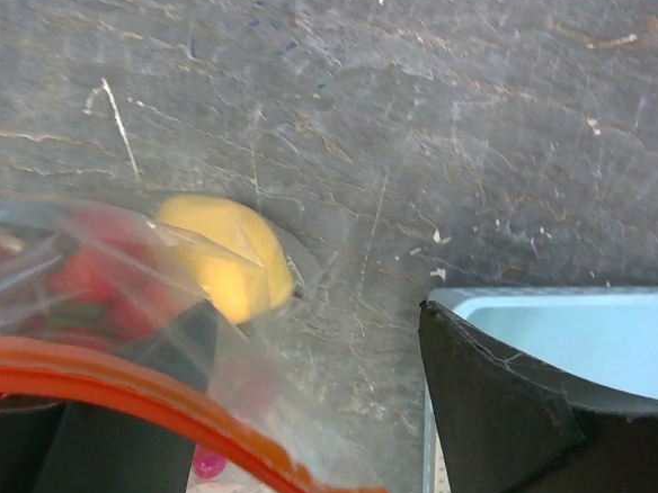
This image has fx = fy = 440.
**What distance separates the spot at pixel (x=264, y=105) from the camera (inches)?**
11.3 inches

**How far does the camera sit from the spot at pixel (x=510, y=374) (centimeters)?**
8.5 centimeters

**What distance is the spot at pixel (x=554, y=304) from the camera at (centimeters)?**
21.5 centimeters

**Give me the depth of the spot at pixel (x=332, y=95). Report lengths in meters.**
0.288 meters

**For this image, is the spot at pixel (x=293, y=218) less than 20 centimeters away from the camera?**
nope

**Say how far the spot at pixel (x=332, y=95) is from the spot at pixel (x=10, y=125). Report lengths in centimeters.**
21.0 centimeters

